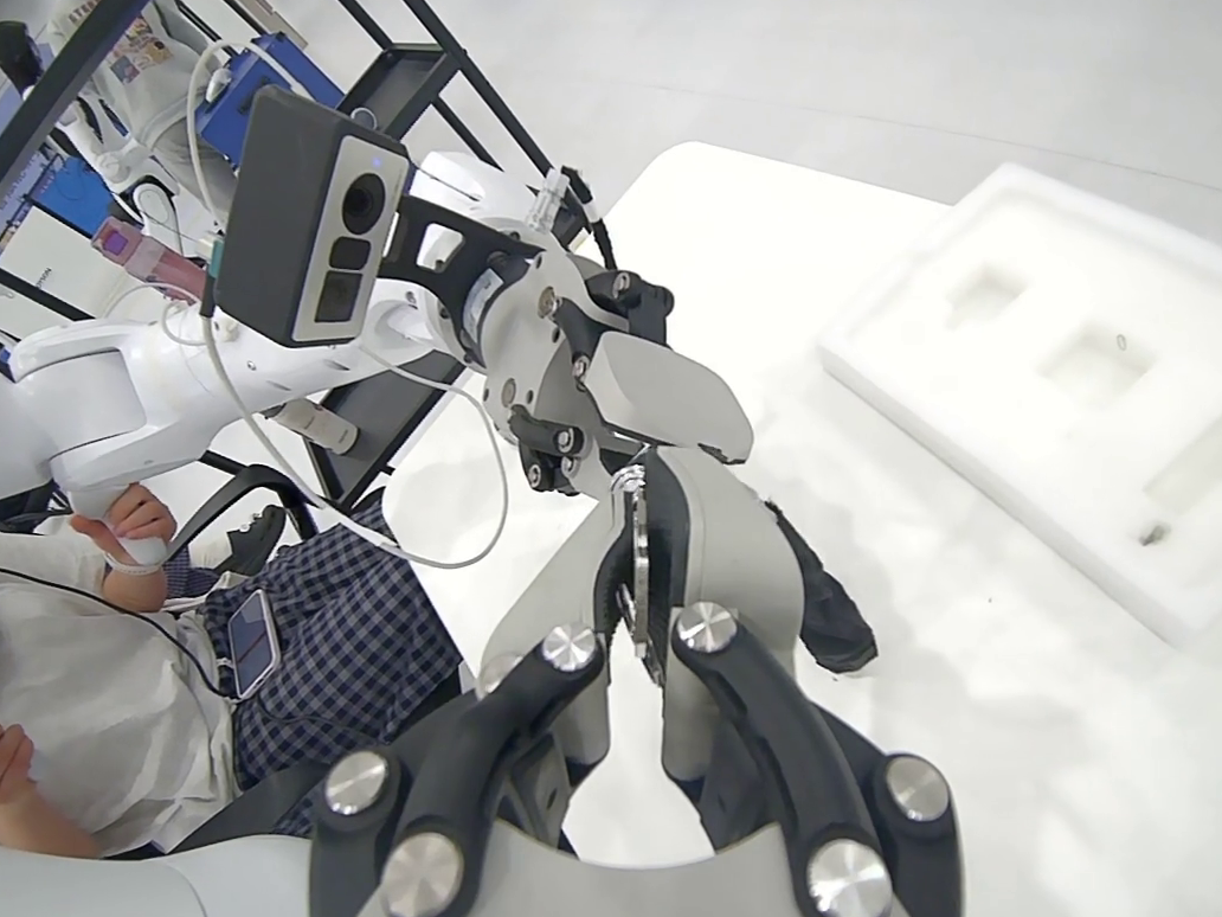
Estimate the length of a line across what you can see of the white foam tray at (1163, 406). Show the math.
Physical span ≈ 21.0 cm
Opposite edges: (1010, 511), (1220, 248)
Apparent span = √((1220 − 1010)² + (511 − 248)²) = 337 px
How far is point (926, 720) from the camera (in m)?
0.352
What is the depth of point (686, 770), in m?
0.095
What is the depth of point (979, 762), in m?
0.329
